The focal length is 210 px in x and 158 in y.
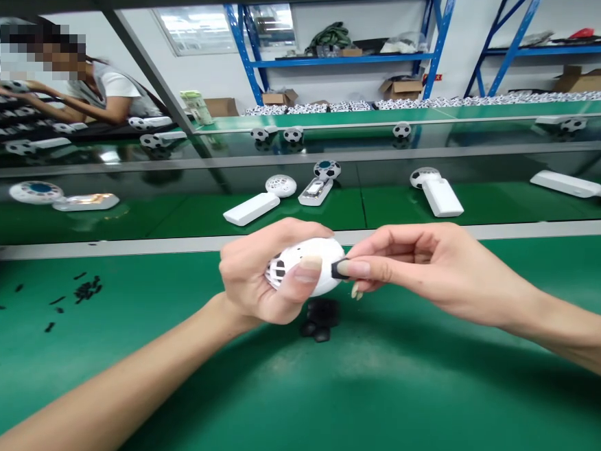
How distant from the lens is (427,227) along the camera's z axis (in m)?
0.137

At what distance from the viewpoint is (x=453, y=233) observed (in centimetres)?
12.9

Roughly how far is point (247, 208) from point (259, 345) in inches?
11.20

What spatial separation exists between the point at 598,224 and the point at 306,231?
20.94 inches

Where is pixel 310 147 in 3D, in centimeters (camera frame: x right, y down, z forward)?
(4.4, -41.9, 85.4)

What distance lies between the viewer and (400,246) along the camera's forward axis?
0.162 m

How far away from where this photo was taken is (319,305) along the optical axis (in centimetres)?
27.3

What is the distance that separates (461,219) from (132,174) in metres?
1.642

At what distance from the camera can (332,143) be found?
32.27 inches

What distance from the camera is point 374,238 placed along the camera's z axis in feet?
0.493

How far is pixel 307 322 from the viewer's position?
0.261 meters

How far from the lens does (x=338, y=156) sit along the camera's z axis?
0.789 meters

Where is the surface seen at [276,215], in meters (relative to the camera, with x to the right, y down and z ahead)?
(-0.050, -0.030, 0.494)

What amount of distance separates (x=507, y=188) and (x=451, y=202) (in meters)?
0.176

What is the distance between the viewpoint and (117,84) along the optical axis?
3.540ft

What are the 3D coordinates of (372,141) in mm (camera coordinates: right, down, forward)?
(278, -431, 769)
